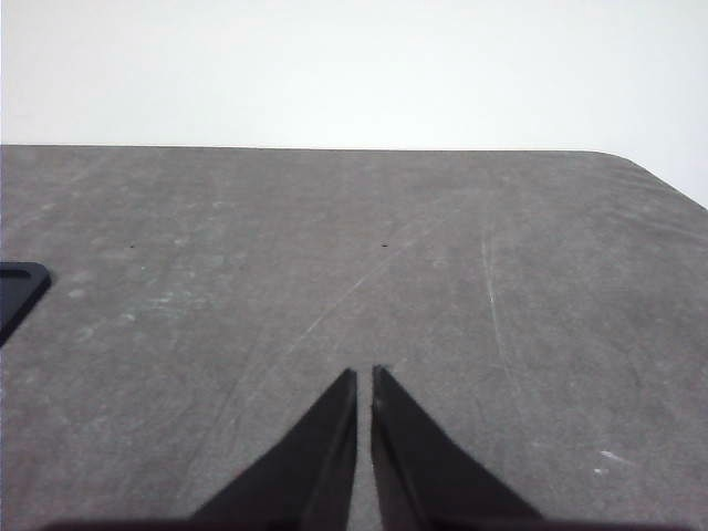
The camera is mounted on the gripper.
In this image, the depth of the spot at pixel (353, 77) is roughly 66.6 cm.
The distance from the camera to the spot at pixel (397, 75) is 66.8 cm.
The camera is separated from the spot at pixel (231, 386) by 30.6 cm.
